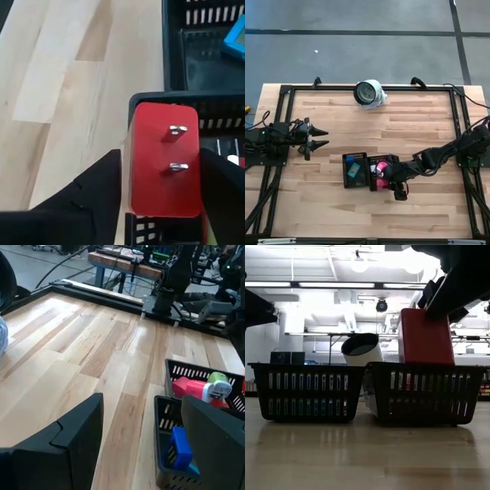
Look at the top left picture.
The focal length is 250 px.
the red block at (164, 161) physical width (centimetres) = 2.7
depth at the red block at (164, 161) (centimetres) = 10.0
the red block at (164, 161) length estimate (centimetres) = 4.5
